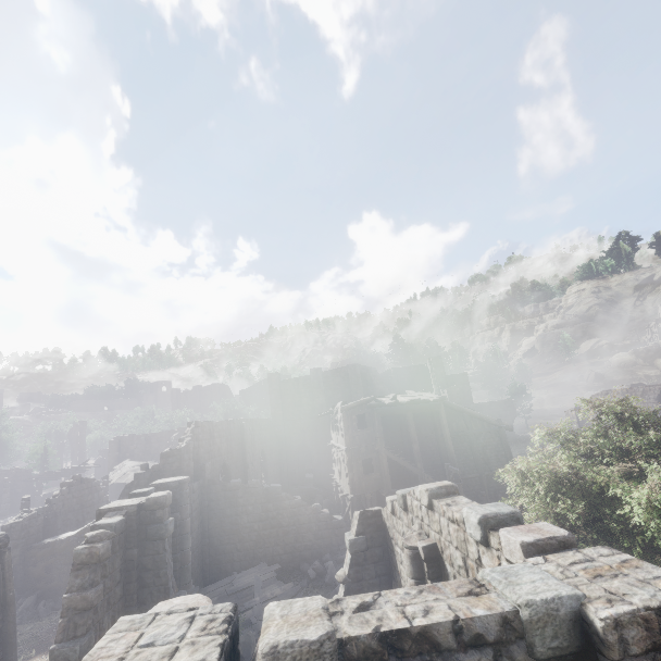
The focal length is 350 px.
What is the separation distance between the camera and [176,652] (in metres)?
3.05

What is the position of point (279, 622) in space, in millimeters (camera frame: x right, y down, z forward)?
(-499, 2902, 3355)

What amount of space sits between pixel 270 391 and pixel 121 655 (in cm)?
3670

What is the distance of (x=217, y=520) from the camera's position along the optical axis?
2012 centimetres

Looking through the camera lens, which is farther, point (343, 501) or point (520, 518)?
point (343, 501)

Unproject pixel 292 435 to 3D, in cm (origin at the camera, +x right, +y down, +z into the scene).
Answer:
(-415, 1193, 3809)

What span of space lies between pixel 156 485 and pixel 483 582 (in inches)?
626

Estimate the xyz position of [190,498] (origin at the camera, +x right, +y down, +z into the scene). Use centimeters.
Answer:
(-746, 913, 1830)

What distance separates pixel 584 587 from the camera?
3.57 metres

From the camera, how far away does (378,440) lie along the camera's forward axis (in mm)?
22610

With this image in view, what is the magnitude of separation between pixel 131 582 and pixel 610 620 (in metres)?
13.3

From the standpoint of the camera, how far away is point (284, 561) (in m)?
19.8

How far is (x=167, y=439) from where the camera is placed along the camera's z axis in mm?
39916

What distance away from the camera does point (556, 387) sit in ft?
251

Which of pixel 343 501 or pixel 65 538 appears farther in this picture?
pixel 343 501

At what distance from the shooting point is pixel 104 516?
37.1ft

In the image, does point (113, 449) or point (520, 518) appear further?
point (113, 449)

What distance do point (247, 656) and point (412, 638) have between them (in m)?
14.4

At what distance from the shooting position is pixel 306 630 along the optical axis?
320 centimetres

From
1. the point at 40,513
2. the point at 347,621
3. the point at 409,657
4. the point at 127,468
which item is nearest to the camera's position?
the point at 409,657

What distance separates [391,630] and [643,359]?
288ft

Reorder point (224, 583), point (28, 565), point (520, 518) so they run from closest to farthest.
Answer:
point (520, 518)
point (224, 583)
point (28, 565)

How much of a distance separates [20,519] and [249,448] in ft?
47.2
